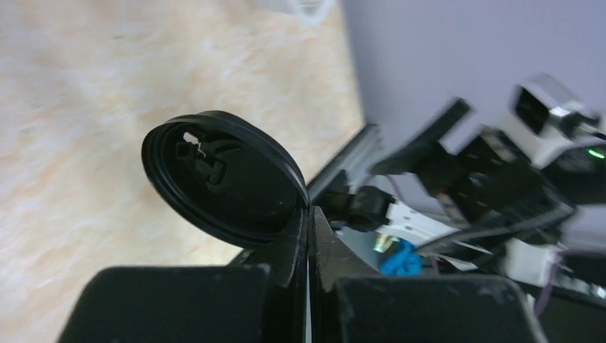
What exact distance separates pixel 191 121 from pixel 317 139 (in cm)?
53.2

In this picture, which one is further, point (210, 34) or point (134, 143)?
point (210, 34)

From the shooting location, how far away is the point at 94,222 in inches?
13.27

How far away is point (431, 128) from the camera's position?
0.32 m

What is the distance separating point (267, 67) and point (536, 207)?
42.9 centimetres

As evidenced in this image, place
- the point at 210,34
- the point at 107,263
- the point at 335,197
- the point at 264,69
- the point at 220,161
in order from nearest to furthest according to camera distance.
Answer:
1. the point at 220,161
2. the point at 107,263
3. the point at 210,34
4. the point at 264,69
5. the point at 335,197

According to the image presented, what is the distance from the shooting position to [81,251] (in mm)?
330

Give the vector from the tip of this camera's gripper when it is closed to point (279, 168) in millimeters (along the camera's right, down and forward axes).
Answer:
(-14, -21, 2)

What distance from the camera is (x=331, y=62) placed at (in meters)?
0.68

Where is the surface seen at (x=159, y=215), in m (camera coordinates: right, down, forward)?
(-0.193, 0.057, 0.397)

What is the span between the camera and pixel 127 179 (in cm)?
36.1

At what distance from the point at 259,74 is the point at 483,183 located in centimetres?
37.1

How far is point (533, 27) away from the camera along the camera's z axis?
57.3 centimetres

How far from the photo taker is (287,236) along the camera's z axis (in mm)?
100

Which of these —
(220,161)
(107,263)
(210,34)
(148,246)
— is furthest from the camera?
(210,34)

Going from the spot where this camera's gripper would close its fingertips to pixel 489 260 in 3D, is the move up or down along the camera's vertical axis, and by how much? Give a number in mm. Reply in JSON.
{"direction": "down", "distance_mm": 68}

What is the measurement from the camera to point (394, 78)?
30.60 inches

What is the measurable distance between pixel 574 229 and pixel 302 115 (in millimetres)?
722

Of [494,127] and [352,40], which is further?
[352,40]

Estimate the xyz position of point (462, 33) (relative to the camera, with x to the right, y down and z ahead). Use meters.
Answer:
(0.323, -0.290, 0.642)

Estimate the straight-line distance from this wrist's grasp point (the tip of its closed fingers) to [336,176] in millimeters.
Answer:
578

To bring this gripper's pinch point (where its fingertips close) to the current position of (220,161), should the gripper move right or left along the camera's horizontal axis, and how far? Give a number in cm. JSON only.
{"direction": "left", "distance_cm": 4.5}

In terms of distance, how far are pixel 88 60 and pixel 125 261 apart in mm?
229

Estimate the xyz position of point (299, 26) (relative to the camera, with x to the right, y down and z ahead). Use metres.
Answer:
(-0.017, -0.274, 0.580)

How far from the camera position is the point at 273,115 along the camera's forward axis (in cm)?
54.7

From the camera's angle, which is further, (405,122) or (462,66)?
(405,122)

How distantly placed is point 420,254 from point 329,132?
45.8 cm
